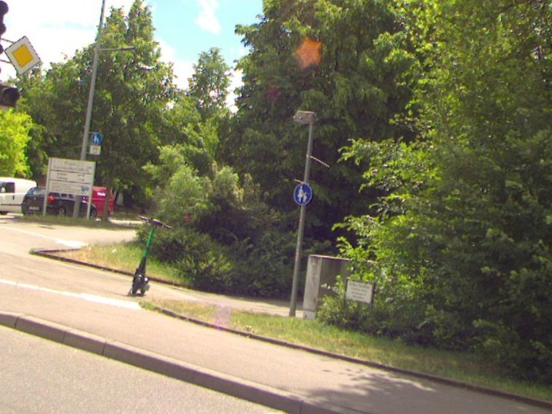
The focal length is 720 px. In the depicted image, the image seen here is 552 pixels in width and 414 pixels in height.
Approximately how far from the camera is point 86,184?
24.4m

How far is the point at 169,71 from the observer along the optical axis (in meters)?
26.7

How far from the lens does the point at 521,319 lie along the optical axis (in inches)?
317

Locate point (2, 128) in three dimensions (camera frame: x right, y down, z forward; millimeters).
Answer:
(-17121, -4721, 43979)

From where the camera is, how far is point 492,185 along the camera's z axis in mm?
8261

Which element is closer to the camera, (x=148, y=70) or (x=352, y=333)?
(x=352, y=333)

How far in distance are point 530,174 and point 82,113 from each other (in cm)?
2091

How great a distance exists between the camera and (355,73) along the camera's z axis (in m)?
23.0

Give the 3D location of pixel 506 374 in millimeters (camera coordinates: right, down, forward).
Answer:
(2624, 1844, 8392)

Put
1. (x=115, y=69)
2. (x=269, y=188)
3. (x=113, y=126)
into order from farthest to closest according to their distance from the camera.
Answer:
(x=113, y=126) → (x=115, y=69) → (x=269, y=188)

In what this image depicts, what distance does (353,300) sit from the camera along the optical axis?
12.6 metres

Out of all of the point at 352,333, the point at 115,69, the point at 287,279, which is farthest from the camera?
the point at 115,69

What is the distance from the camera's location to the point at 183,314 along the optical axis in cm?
927

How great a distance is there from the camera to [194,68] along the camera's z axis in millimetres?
35153

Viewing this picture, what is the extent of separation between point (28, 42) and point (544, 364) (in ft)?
25.8

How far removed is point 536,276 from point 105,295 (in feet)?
20.6

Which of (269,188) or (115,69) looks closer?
(269,188)

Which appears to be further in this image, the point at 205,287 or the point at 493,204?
the point at 205,287

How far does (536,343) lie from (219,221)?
45.2ft

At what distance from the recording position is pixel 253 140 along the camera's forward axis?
2392cm

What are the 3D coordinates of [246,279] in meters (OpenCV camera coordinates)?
(-0.82, 1.91, 19.60)

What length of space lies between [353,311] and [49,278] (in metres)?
5.14

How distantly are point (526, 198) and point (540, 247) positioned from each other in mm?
594
